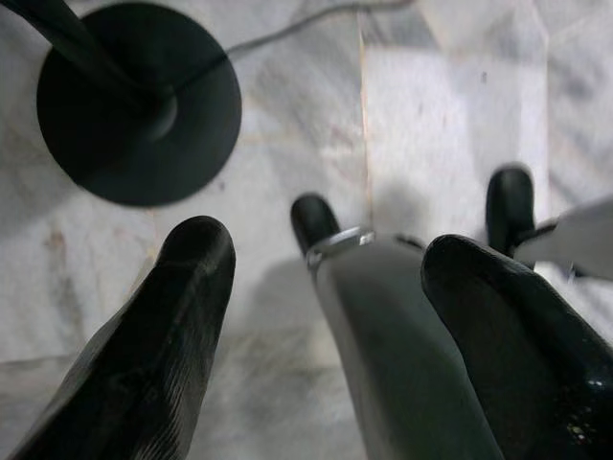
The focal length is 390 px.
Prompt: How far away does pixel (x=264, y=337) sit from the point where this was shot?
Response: 624 millimetres

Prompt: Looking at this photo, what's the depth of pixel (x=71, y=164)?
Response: 564 millimetres

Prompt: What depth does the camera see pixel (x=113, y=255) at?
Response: 606 millimetres

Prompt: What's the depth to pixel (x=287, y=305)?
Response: 619 millimetres

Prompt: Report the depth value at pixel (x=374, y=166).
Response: 607 millimetres

